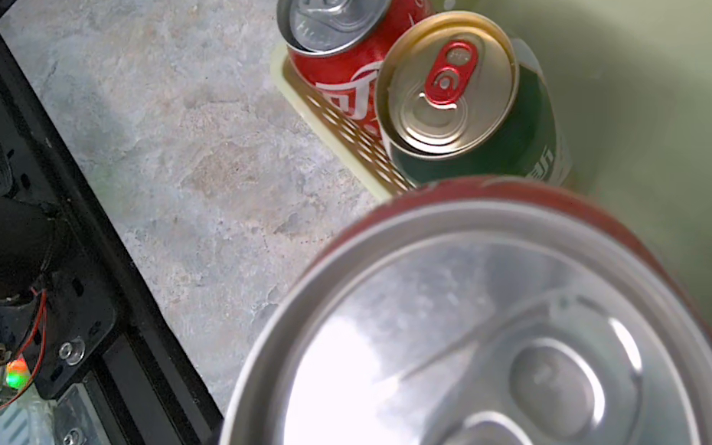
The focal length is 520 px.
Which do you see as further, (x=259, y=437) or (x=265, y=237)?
(x=265, y=237)

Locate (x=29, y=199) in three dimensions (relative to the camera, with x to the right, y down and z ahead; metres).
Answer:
(-0.238, -0.019, 0.465)

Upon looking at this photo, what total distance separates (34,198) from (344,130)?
313 mm

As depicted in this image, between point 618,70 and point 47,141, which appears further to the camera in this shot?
point 47,141

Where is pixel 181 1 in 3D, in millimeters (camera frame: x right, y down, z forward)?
(-142, -178, 480)

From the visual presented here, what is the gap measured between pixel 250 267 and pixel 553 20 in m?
0.238

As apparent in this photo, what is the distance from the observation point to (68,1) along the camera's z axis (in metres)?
0.564

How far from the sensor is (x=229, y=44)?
43.2cm

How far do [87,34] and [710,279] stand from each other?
21.35 inches

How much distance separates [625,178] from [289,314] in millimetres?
228

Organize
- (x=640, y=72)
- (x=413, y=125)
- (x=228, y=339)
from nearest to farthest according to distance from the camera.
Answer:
1. (x=413, y=125)
2. (x=640, y=72)
3. (x=228, y=339)

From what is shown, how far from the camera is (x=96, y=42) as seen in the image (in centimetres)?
51.8

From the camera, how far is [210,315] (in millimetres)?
357

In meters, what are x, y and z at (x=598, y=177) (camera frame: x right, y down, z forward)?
(0.129, -0.022, 0.253)

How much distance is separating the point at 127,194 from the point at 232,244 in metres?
0.110

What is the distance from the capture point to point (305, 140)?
1.190 ft

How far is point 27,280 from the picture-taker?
0.413 meters

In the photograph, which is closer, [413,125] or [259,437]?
[259,437]

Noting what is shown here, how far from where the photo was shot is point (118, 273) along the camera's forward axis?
40.9 centimetres

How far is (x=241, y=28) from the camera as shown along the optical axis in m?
0.431

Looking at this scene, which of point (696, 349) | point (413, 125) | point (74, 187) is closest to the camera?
point (696, 349)

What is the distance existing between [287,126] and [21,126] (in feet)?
0.869

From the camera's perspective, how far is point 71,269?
42.0 centimetres
